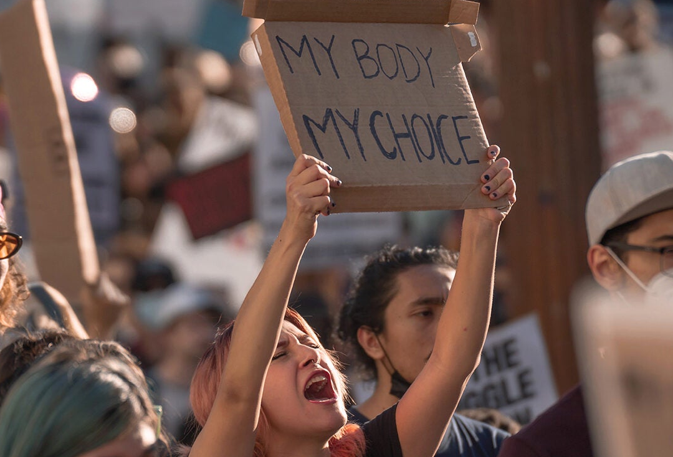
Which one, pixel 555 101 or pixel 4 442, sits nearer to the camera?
pixel 4 442

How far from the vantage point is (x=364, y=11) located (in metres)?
5.23

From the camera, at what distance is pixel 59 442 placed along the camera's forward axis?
4.22 meters

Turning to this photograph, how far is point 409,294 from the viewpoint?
22.2 feet

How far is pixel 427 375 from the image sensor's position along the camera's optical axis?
532 cm

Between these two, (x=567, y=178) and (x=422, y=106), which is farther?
(x=567, y=178)

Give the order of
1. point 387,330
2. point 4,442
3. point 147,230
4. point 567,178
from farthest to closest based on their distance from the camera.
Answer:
point 147,230
point 567,178
point 387,330
point 4,442

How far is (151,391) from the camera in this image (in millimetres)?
5000

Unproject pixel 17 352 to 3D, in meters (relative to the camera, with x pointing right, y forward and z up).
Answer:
(-0.77, 5.57, -0.30)

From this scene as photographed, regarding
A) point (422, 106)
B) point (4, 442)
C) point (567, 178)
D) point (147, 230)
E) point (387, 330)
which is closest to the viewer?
point (4, 442)

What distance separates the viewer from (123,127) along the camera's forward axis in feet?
64.9

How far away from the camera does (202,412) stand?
17.1ft

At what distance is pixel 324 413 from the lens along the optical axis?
16.5ft

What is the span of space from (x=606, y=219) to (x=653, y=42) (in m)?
10.6

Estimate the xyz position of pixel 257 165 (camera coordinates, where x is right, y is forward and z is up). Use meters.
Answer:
(-0.47, 13.66, 0.37)

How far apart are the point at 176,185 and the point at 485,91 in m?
3.41

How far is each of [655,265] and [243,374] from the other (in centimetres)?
149

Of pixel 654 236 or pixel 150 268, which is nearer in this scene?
pixel 654 236

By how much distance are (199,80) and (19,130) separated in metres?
10.8

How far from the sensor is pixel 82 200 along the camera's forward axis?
8075 mm

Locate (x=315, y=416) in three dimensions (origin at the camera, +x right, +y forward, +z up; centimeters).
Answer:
(-5, 502, -41)

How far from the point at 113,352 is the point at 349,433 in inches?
26.7

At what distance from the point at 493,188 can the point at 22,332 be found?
1.92 m
